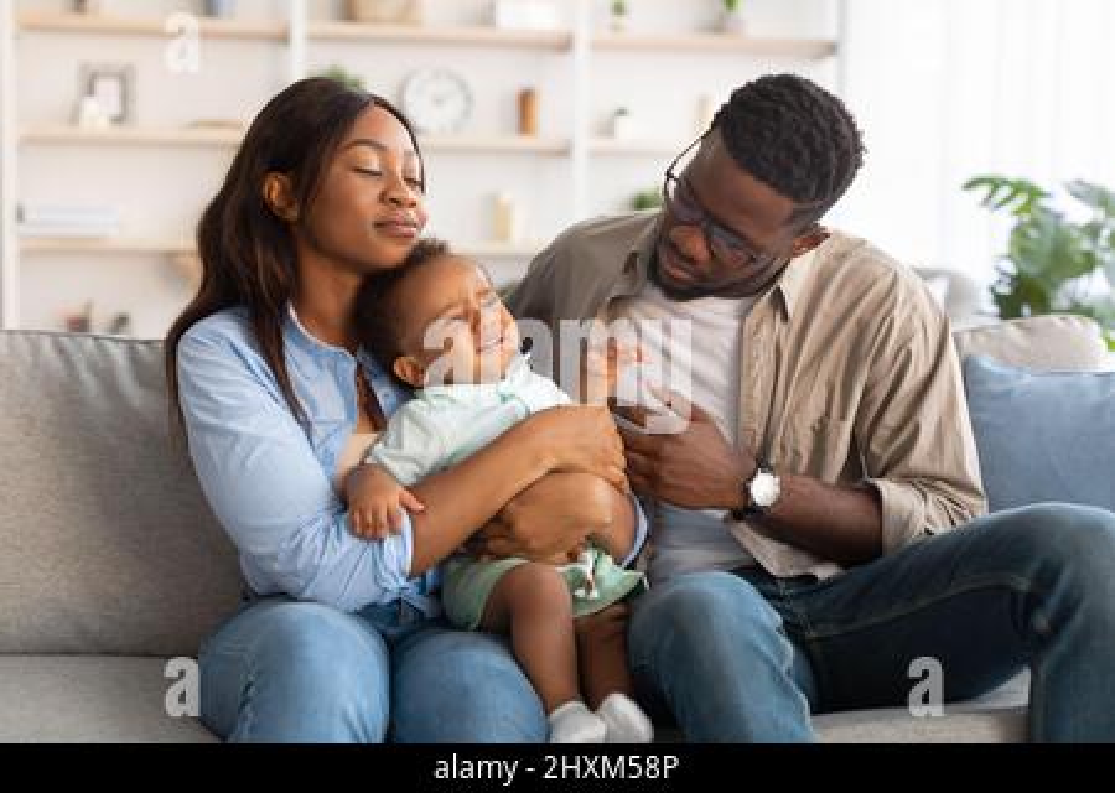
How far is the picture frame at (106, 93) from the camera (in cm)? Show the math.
Endpoints: (111, 65), (111, 123)
Real size ≈ 21.1 cm
Apparent size = 123 - 65 = 58 px
Focal length ≈ 1640 px
Distance from the camera = focal length × real size / apparent size = 1640 × 21.1 / 58 = 596.6 cm
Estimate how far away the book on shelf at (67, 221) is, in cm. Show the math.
Endpoints: (17, 218), (118, 223)
Real size ≈ 35.2 cm
Apparent size = √((118 - 17)² + (223 - 218)²) = 101 px
Distance from the camera = focal length × real size / apparent size = 1640 × 35.2 / 101 = 571.6 cm
